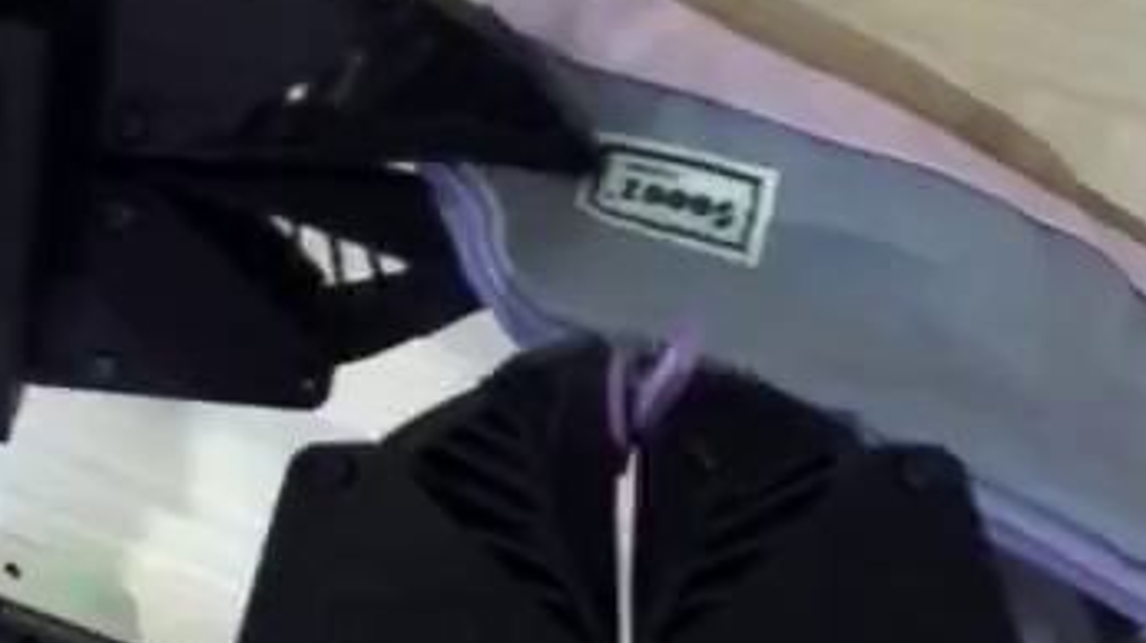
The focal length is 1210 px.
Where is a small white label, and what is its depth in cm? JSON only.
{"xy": [677, 193], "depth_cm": 24.5}
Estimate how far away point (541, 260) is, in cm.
23.1
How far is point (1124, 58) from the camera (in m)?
0.281
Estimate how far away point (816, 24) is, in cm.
29.3
